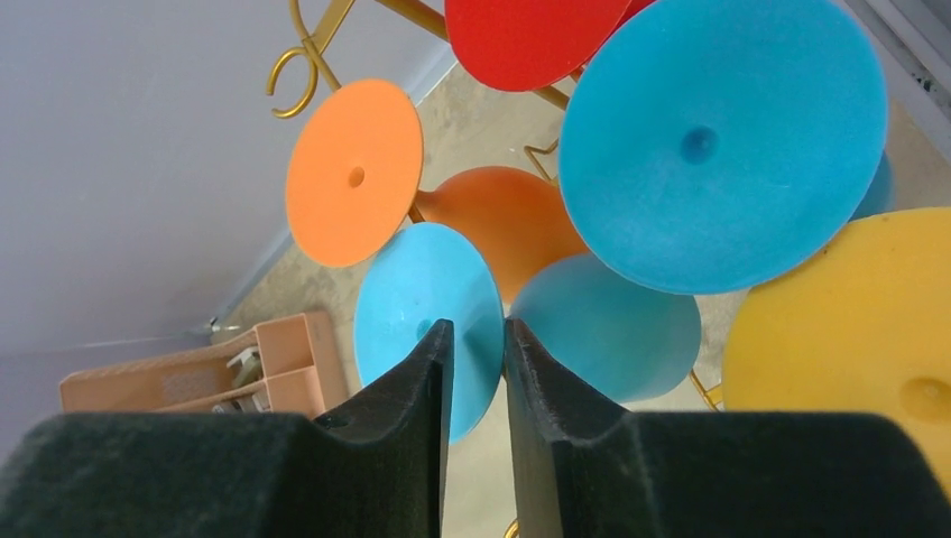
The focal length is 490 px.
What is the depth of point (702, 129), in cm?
11.9
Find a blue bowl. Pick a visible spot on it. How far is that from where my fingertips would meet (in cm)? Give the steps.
Where the fingertips would meet: at (479, 326), depth ≈ 15.0 cm
Blue bowl: at (728, 114), depth ≈ 11.5 cm
Forward = object depth − fingertip depth = 11.5 − 15.0 = -3.5 cm
Right of the fingertips ≈ 6.0 cm
Down from the fingertips ≈ -5.4 cm
Distance = √(forward² + right² + down²) = √((-3.5)² + 6.0² + (-5.4)²) = 8.8 cm
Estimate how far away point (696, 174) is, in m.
0.120
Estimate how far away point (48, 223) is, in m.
0.584
